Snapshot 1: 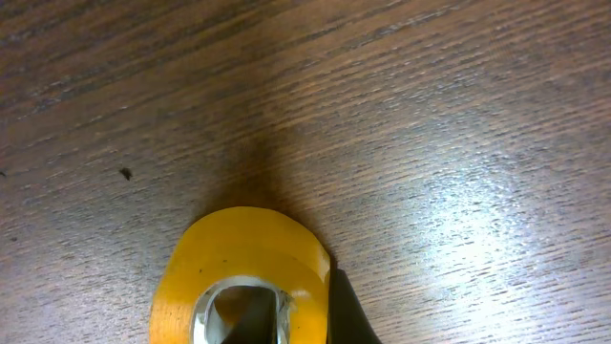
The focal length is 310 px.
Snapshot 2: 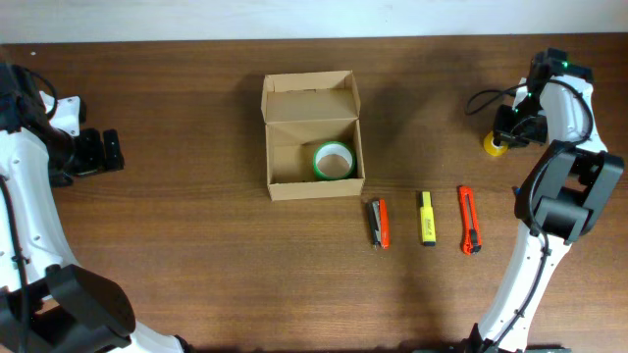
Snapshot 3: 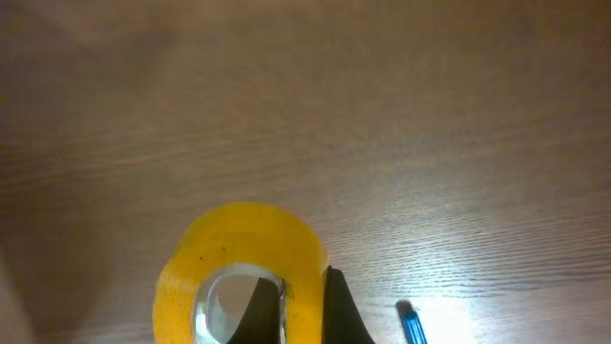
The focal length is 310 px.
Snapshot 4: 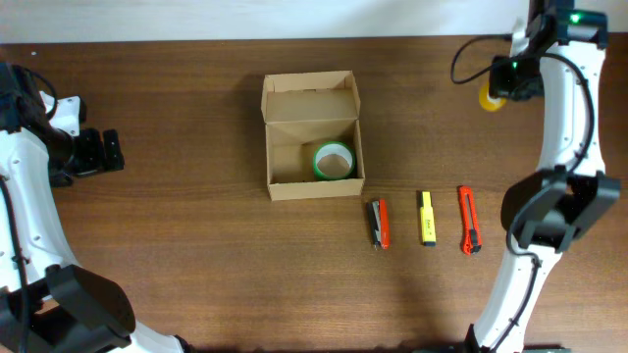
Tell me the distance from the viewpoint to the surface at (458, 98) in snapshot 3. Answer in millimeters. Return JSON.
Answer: {"value_mm": 247}
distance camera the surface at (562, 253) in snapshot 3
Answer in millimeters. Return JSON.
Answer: {"value_mm": 273}
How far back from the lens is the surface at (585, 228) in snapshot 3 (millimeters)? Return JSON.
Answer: {"value_mm": 269}
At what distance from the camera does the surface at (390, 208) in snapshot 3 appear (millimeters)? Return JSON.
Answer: {"value_mm": 264}
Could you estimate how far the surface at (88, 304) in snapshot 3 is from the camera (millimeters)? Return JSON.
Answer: {"value_mm": 277}
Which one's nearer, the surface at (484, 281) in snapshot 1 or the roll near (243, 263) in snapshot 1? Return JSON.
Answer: {"value": "roll near (243, 263) in snapshot 1"}
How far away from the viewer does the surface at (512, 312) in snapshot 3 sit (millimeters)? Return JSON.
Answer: {"value_mm": 283}
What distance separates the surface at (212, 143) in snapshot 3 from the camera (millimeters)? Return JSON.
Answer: {"value_mm": 252}
